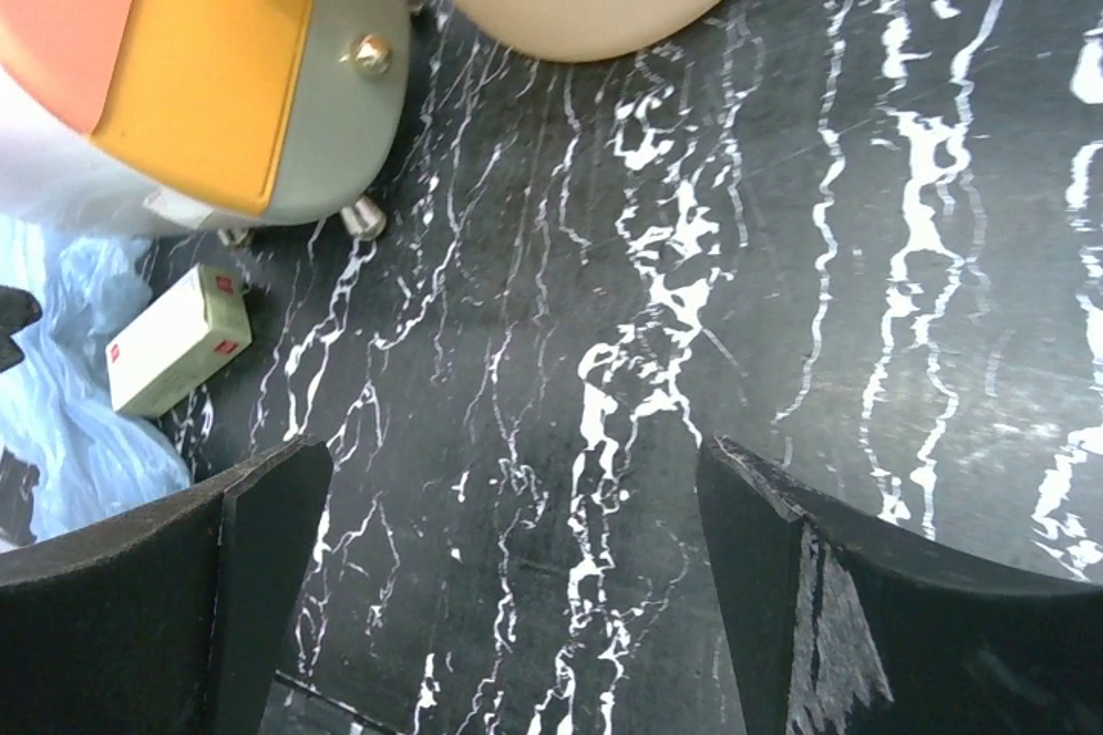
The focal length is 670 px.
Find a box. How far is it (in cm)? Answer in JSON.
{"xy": [190, 333], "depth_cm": 43.6}
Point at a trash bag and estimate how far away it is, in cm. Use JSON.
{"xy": [104, 458], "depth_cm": 43.2}
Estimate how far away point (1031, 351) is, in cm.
24.4
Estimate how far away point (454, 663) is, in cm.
33.5
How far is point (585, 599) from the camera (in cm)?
30.8
